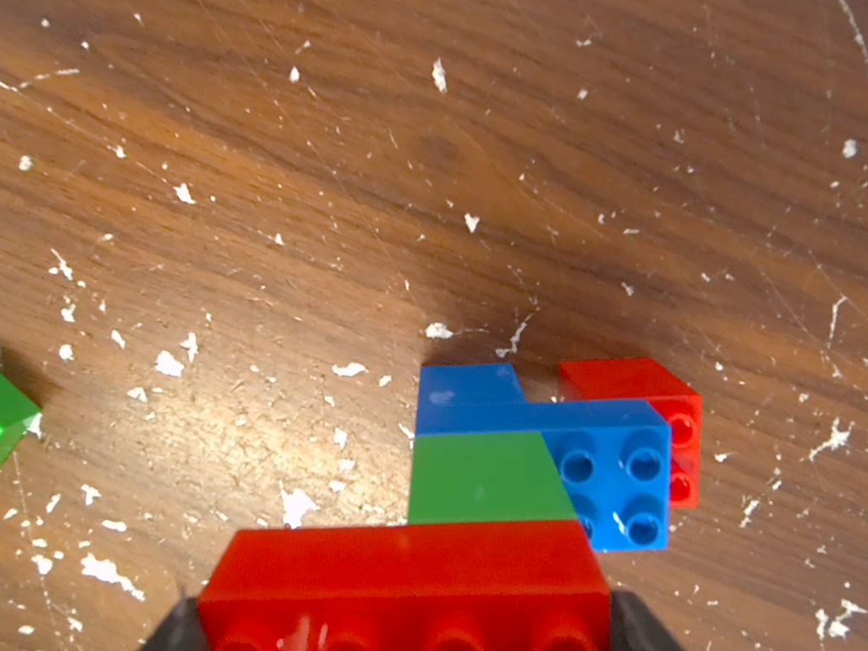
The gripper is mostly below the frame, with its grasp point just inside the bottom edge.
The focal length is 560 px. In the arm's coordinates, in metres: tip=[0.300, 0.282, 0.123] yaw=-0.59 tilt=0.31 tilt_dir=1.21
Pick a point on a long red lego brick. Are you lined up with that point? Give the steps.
Long red lego brick: pixel (411, 649)
Where the gripper would land: (394, 635)
Gap right in the image ≈ 0.003 m
Gap up in the image ≈ 0.007 m, after correcting for the viewing angle (in raw pixels, the point is below the landing spot)
Image right, in the arm's axes = (cos(yaw), sin(yaw)) = (cos(-0.59), sin(-0.59)) = (0.831, -0.556)
Image up, in the arm's axes = (-sin(yaw), cos(yaw)) = (0.556, 0.831)
Move = gap right * image right + gap up * image up = 0.003 * (0.831, -0.556) + 0.007 * (0.556, 0.831) = (0.006, 0.004) m
Goal = tip + move = (0.300, 0.282) + (0.006, 0.004) = (0.306, 0.286) m
Length of the move = sqrt(0.006^2 + 0.004^2) = 0.007 m
Lined up (within 0.02 m)? 0.007 < 0.02, so yes
